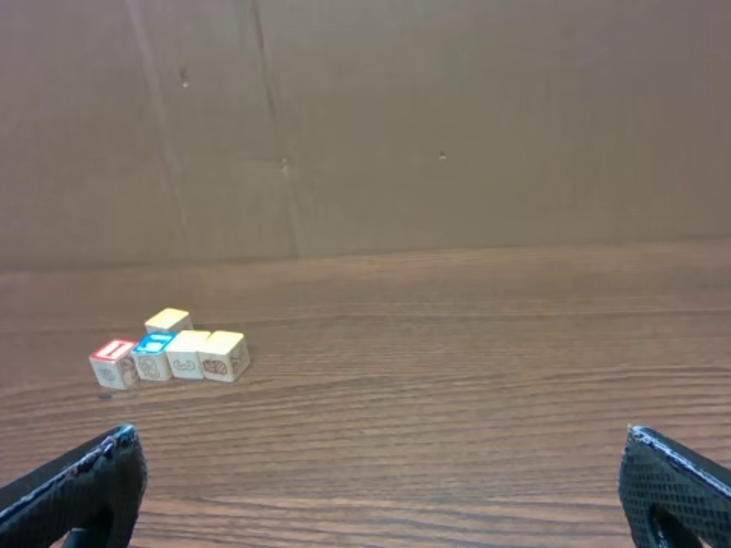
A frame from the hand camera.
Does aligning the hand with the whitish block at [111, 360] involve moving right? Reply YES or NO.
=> NO.
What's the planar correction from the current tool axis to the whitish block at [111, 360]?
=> Left by 22.7 centimetres / down by 16.8 centimetres.
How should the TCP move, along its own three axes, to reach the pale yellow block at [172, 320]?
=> Left by 19.7 centimetres / down by 16.3 centimetres / forward by 33.0 centimetres.
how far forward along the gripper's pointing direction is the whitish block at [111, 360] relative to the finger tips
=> 27.2 centimetres.
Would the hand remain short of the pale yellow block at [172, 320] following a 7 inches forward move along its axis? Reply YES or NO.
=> YES.
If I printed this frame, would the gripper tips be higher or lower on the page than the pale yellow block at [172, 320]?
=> Lower.
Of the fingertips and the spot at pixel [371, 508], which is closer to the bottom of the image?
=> The spot at pixel [371, 508].
